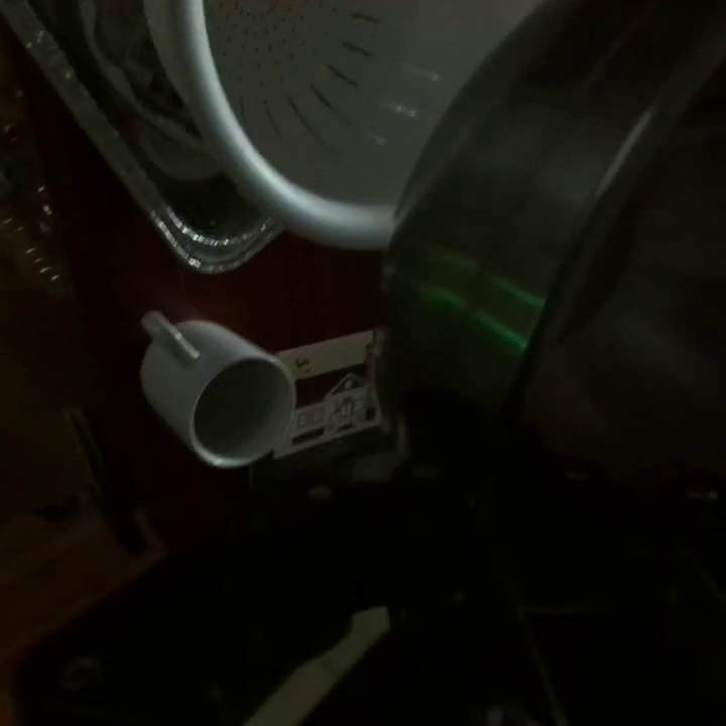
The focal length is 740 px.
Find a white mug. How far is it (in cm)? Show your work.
Pixel: (240, 425)
Endpoints: (146, 353), (283, 435)
Span in pixels = sqrt((283 - 146)^2 + (435 - 353)^2) = 160 px
Actual span: about 11.5 cm
Distance from the camera = focal length * actual span / span in pixels = 740 * 11.5 / 160 = 53.2 cm
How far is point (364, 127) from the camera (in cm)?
49.9
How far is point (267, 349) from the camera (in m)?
0.616
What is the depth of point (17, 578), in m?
1.818
